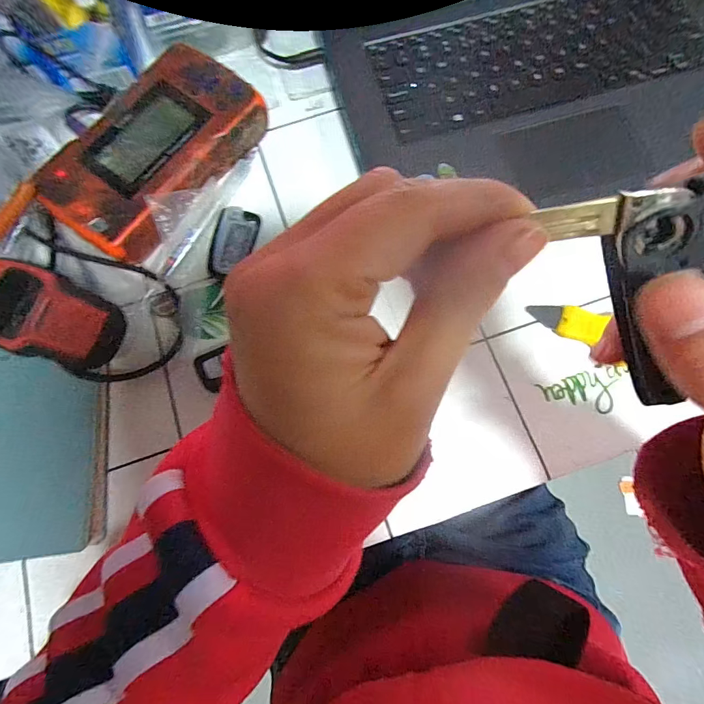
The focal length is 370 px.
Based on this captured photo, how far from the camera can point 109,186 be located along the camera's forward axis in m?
0.276

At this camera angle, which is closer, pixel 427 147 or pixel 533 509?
pixel 427 147

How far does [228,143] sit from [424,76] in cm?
17.1

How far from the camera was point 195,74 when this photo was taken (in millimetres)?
294

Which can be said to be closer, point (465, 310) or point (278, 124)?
point (465, 310)

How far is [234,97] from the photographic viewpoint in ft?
0.941

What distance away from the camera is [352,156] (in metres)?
0.315

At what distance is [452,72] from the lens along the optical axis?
30.5 centimetres

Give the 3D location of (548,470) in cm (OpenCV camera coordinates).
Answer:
(13.4, 8.1, 25.2)

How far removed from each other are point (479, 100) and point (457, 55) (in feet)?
0.156

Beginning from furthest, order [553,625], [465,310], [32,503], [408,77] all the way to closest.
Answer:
1. [408,77]
2. [32,503]
3. [553,625]
4. [465,310]

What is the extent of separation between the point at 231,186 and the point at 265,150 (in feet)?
0.154

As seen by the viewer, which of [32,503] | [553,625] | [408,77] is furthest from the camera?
[408,77]

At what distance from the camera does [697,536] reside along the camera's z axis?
0.116 meters

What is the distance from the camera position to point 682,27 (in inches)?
12.09

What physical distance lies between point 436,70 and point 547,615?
0.414 metres

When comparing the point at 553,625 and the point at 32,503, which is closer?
the point at 553,625

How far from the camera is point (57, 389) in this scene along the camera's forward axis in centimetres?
29.7

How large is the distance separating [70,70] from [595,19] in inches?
17.18

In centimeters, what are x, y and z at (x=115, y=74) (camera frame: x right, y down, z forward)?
(-19.4, -22.7, 30.4)

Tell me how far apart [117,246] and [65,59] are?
0.163 meters

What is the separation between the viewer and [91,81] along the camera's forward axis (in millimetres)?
309

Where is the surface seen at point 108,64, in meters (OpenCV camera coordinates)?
(-0.195, -0.230, 0.297)
